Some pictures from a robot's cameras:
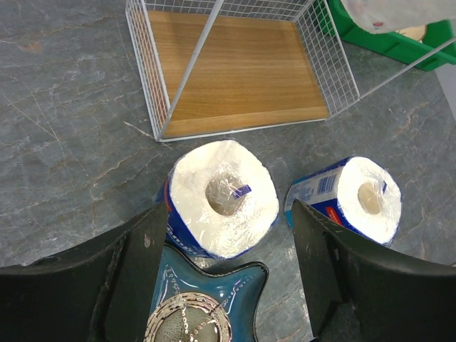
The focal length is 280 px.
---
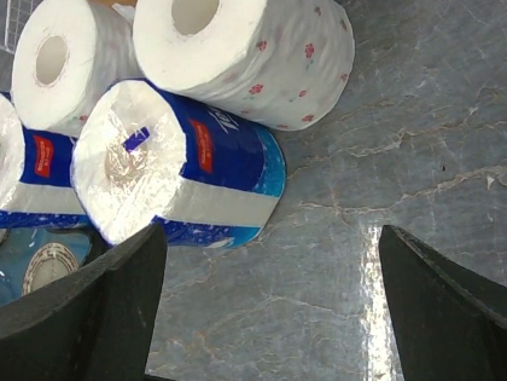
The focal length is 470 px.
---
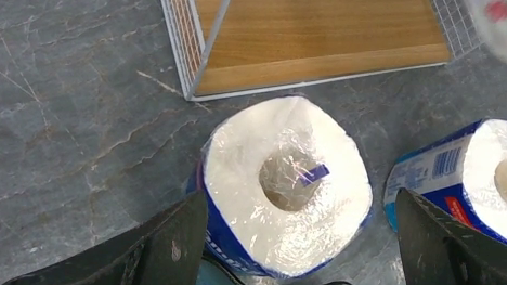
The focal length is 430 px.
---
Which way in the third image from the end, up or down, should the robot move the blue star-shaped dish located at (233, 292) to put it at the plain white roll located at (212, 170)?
Up.
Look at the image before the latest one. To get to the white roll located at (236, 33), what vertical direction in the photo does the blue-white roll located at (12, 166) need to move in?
Up.
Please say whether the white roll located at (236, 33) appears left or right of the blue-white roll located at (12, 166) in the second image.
Right.
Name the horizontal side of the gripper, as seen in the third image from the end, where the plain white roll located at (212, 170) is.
Left.
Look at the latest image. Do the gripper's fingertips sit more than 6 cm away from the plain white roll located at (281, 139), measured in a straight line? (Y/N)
Y.
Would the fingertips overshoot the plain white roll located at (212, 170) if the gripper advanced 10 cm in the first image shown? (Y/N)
Y.
